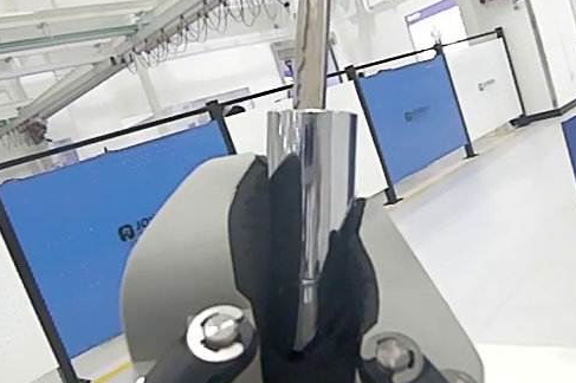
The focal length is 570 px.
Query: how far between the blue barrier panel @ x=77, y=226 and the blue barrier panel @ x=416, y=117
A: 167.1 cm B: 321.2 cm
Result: B
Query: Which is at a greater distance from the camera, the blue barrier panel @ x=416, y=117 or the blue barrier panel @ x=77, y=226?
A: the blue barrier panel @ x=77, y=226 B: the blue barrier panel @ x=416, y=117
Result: B
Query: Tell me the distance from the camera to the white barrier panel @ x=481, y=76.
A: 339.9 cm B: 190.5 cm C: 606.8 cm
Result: C
